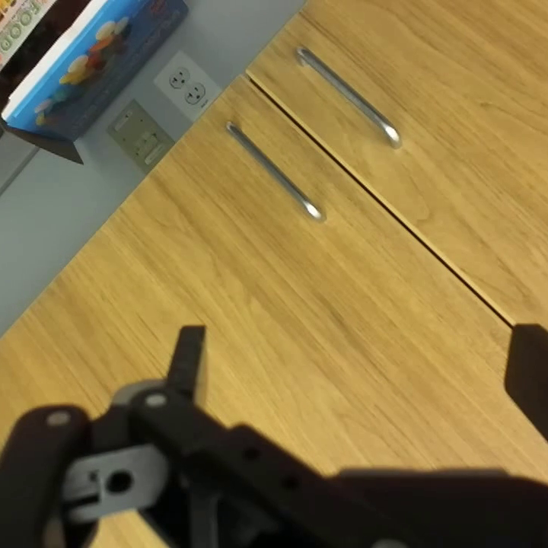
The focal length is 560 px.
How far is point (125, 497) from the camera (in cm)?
11.6
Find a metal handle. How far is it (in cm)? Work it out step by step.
Position in the image: (307, 59)
Edges: (297, 48), (401, 143)
Size in pixels = sqrt((401 - 297)^2 + (143 - 48)^2) = 141 px
True size ≈ 11.0 cm
Depth = focal length * true size / size in pixels = 560 * 11.0 / 141 = 43.7 cm
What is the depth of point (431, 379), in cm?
40.0
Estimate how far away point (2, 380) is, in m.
0.53
